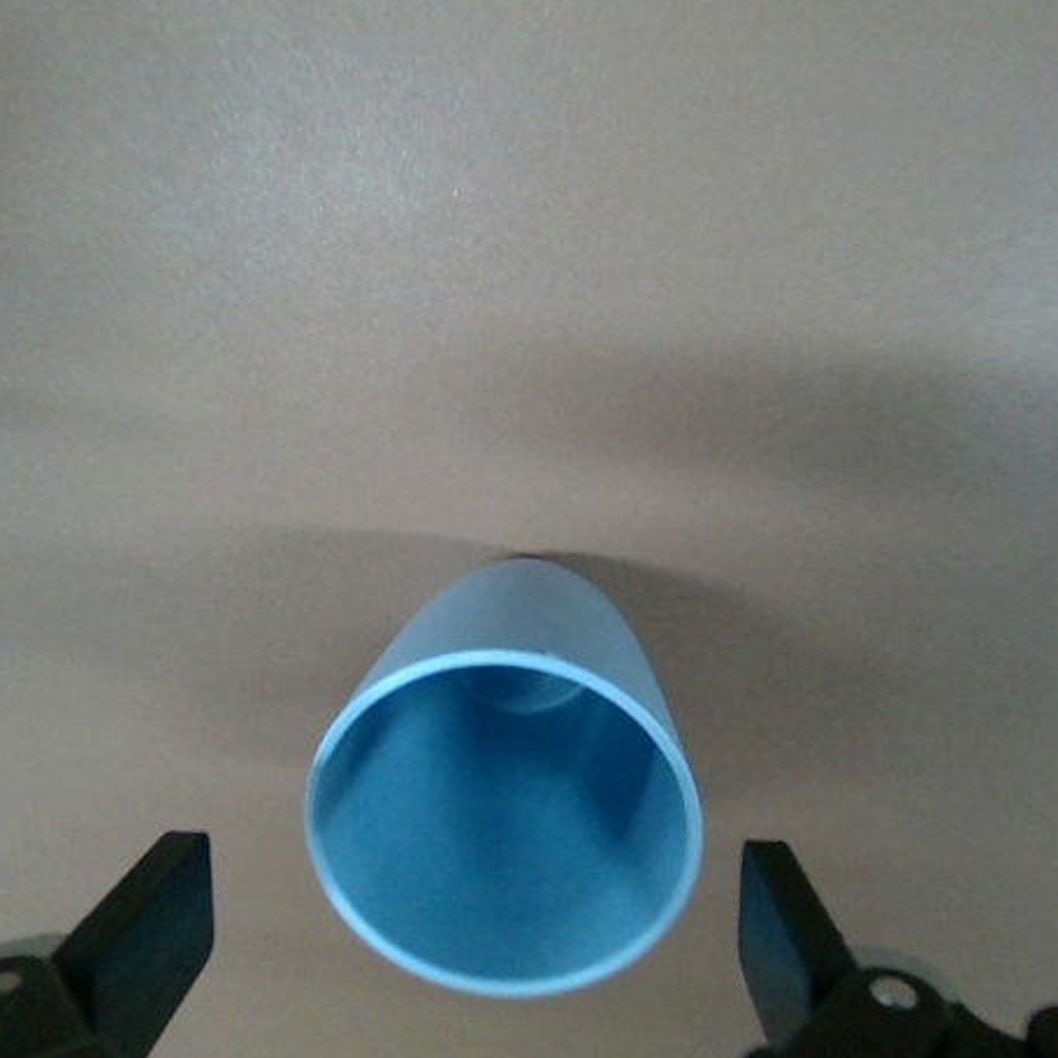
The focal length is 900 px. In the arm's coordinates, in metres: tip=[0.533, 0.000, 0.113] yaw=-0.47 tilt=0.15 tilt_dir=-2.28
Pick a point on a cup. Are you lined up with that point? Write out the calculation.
Cup: at (506, 752)
Going straight down, the gripper lands at: (513, 665)
Offset right in the image ≈ -0.002 m
Offset up in the image ≈ -0.019 m
Image right, in the arm's axes = (cos(yaw), sin(yaw)) = (cos(-0.47), sin(-0.47)) = (0.892, -0.453)
Image up, in the arm's axes = (-sin(yaw), cos(yaw)) = (0.453, 0.892)
Move = offset right × image right + offset up × image up = -0.002 × (0.892, -0.453) + (-0.019) × (0.453, 0.892) = (-0.010, -0.016) m
Goal = tip + move = (0.533, 0.000) + (-0.010, -0.016) = (0.523, -0.016) m
Distance to move = √((-0.010)² + (-0.016)²) = 0.019 m
Lined up (within 0.02 m)? 0.019 < 0.02, so yes
